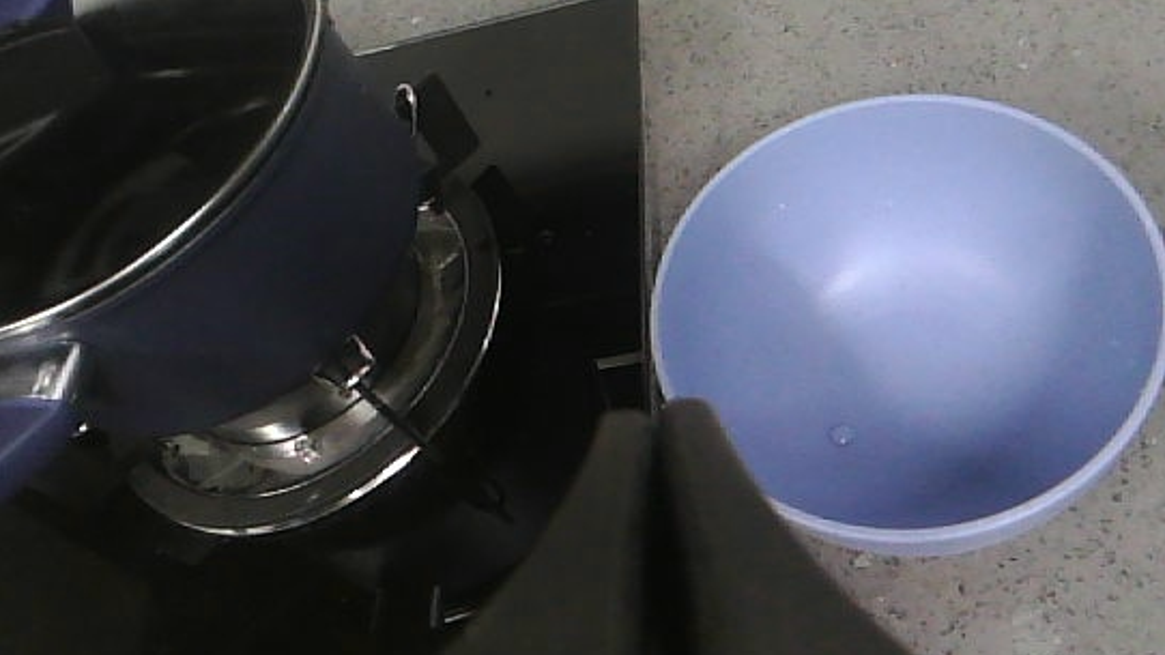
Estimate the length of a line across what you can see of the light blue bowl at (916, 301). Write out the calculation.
True size ~ 15.0 cm
Edges: (755, 144), (1090, 484)
Size in the image = sqrt((1090 - 755)**2 + (484 - 144)**2) = 477 px
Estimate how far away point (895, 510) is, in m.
0.34
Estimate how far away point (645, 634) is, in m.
0.08
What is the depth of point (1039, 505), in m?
0.26
